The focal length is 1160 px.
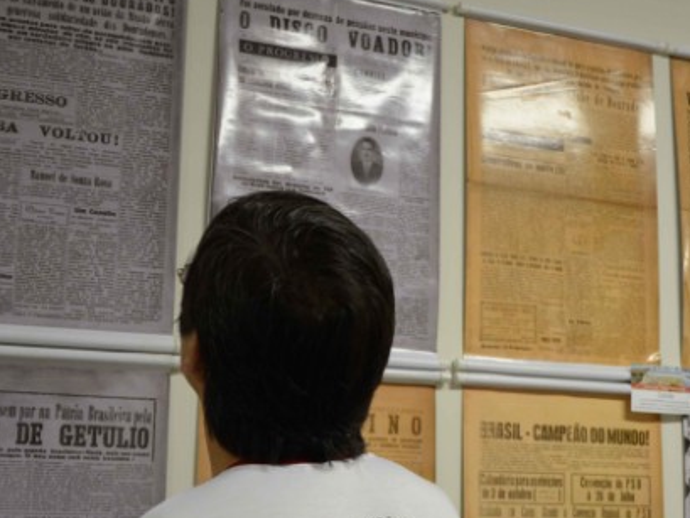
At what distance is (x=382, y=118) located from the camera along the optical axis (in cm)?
209

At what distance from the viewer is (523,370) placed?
6.92 feet

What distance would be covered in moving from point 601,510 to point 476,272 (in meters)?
0.50

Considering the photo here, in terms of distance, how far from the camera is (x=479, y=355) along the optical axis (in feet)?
6.83

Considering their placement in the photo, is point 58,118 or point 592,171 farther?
point 592,171

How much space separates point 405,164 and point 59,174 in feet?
1.99

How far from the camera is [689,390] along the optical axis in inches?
87.7

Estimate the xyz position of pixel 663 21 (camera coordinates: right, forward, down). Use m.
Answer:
(0.66, 2.38, -0.49)

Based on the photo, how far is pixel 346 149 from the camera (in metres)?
2.05

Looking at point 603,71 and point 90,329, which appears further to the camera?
point 603,71

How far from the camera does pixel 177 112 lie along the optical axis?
76.8 inches

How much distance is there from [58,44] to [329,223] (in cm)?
104

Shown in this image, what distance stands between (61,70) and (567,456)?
3.66ft

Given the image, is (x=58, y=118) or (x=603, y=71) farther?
(x=603, y=71)

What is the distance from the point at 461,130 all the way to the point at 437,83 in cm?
10

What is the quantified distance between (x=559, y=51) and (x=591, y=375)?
634 mm

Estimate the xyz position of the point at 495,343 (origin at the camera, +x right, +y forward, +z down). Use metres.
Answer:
(0.27, 2.10, 0.15)

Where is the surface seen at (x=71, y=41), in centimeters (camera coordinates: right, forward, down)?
(-44, 190, -35)

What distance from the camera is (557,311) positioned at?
85.2 inches

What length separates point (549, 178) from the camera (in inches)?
86.7

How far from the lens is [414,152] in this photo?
2101 mm
